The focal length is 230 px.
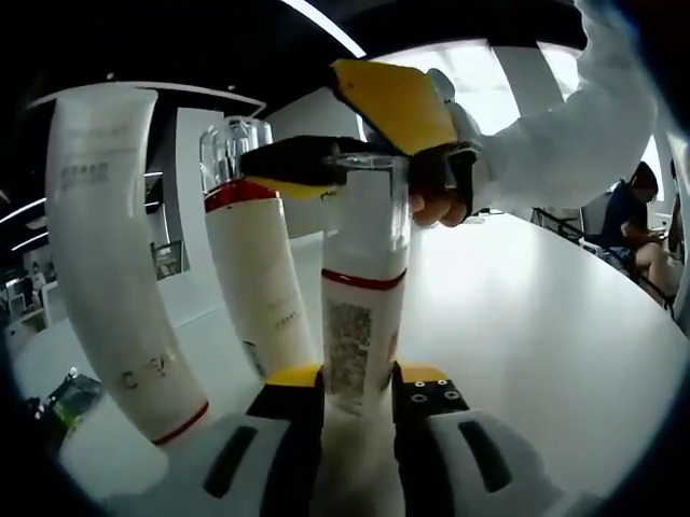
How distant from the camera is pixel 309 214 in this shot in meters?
2.68

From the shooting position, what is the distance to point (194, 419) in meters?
0.06

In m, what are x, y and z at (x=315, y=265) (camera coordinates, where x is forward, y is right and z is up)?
(0.483, -0.072, -0.014)

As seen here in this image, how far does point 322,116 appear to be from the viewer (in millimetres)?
2431

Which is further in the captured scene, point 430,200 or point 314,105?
point 314,105

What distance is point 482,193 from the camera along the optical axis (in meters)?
0.17

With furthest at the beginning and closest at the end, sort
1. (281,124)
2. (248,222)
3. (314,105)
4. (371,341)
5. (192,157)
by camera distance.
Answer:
(281,124) > (314,105) > (192,157) > (248,222) > (371,341)

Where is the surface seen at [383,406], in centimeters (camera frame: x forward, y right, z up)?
(10.1, 1.8, -7.8)

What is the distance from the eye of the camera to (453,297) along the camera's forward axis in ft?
0.73

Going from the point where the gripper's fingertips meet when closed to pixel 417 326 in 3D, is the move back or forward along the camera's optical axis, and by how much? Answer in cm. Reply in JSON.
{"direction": "forward", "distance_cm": 5.8}

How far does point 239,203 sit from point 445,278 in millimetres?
260

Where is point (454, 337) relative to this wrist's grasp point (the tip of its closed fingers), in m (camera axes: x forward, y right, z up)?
(0.029, 0.083, -0.010)

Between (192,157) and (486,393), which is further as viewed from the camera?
(192,157)

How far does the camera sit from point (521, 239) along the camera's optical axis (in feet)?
1.36

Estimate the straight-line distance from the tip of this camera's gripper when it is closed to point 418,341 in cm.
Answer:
6.7

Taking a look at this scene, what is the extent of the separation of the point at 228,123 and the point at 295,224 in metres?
2.79

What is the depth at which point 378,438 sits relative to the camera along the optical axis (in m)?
0.08

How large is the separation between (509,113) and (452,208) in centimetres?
247.5

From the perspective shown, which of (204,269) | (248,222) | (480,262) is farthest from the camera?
(204,269)

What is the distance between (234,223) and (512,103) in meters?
2.67

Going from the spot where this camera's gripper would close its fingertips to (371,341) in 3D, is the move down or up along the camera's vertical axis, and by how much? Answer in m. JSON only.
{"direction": "up", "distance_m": 0.020}

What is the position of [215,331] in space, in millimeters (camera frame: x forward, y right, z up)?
(219, -153, -83)

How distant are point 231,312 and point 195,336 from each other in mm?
150

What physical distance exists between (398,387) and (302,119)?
318.6 cm

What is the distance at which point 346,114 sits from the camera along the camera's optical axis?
2.29m

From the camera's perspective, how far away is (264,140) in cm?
11.4

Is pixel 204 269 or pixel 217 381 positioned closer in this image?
pixel 217 381
